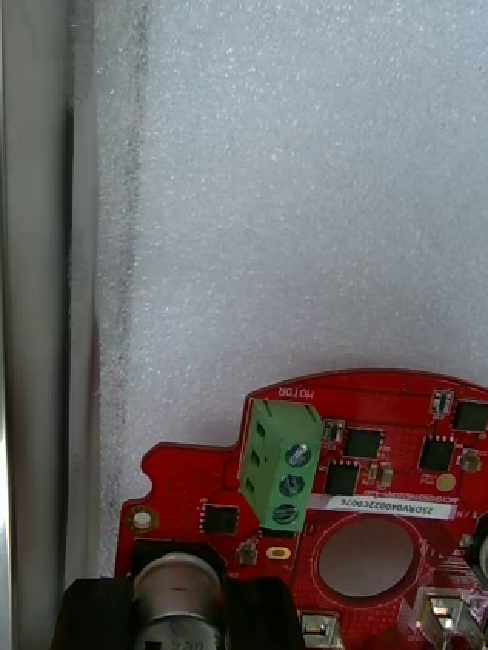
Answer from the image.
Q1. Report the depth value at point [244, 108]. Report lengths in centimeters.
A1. ~10.4 centimeters.

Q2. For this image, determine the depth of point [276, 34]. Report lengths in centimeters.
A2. ~10.0 centimeters.

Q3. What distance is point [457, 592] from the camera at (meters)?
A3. ~0.124 meters.

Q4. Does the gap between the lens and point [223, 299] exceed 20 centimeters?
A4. No.

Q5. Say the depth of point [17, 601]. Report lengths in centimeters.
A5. ~10.9 centimeters.

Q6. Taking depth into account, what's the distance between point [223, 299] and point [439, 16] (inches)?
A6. ~2.3 inches.

